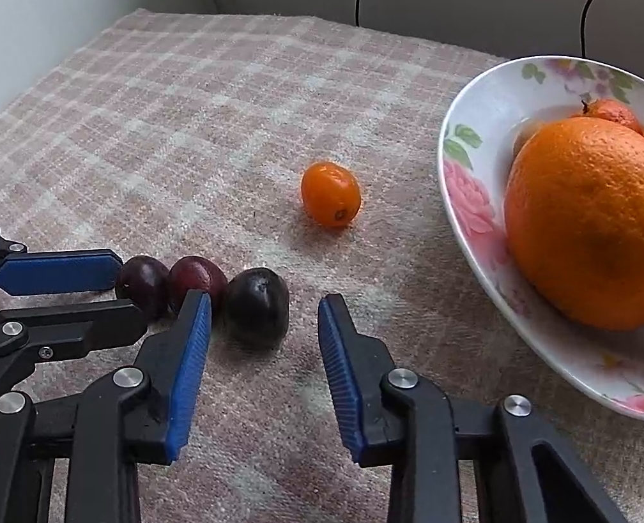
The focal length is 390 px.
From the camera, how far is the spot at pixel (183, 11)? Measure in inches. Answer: Depth: 17.2 in.
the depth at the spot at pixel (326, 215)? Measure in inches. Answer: Somewhere near 6.1 in.
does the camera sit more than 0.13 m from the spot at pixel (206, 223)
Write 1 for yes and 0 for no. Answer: 1
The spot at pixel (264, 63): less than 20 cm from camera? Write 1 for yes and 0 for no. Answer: 0
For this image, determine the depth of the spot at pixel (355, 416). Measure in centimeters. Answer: 7.6 cm.
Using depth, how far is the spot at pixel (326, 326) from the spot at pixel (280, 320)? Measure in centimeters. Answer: Estimated: 2.5 cm.
